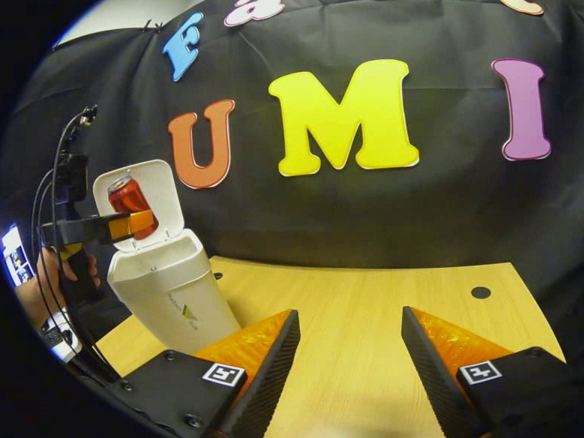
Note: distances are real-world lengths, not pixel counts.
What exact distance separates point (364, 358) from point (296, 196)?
485mm

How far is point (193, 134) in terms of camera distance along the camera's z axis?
2.422 feet

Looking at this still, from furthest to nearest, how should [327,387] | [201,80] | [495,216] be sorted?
[201,80], [495,216], [327,387]

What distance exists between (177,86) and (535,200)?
126.2 centimetres

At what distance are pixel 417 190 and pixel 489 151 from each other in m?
0.216

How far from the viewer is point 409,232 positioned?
0.578 meters

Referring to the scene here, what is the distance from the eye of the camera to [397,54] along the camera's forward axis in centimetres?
41.0

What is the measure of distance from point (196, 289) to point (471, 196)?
0.636 meters

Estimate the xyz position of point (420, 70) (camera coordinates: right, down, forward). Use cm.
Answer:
(27.4, -40.1, 39.9)

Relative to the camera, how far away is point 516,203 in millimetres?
407

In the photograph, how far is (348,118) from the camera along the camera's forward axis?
0.515m

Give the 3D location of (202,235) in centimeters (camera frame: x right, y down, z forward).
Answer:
(-36.0, 7.6, 90.2)

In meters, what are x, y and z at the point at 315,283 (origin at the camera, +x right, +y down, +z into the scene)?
(0.063, 0.218, 0.695)

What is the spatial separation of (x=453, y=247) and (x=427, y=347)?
1.984ft

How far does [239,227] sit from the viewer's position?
790 mm

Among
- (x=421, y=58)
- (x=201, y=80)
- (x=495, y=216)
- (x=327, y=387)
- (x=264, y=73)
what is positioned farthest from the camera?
(x=201, y=80)

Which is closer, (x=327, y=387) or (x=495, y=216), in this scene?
(x=327, y=387)

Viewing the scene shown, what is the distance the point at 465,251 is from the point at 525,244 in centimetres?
19.6

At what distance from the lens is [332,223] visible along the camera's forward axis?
2.138 feet

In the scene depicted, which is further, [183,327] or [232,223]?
[232,223]

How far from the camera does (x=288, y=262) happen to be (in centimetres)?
80.9

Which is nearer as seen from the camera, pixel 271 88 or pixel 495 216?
pixel 495 216

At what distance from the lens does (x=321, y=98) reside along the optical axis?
52.6 centimetres
